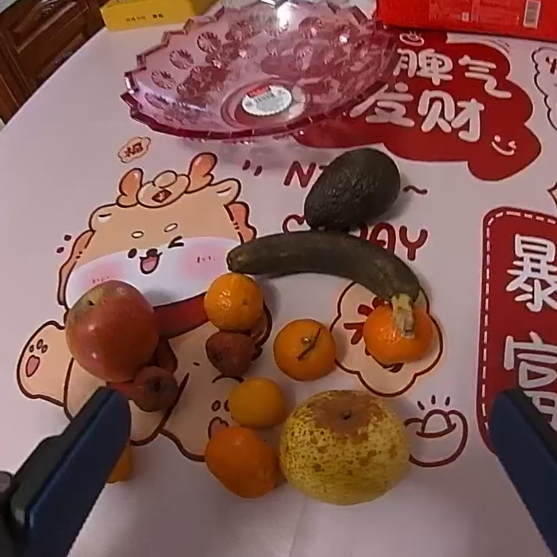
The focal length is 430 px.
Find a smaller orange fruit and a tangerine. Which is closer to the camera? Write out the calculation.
Smaller orange fruit: pixel (238, 457), depth ≈ 22.5 cm
Tangerine: pixel (306, 345), depth ≈ 26.1 cm
Comparison: 22.5 < 26.1
Closer: smaller orange fruit
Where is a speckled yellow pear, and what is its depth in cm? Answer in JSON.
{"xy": [345, 450], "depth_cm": 20.3}
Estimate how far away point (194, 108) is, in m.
0.436
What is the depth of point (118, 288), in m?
0.276
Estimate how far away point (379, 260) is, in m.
0.286
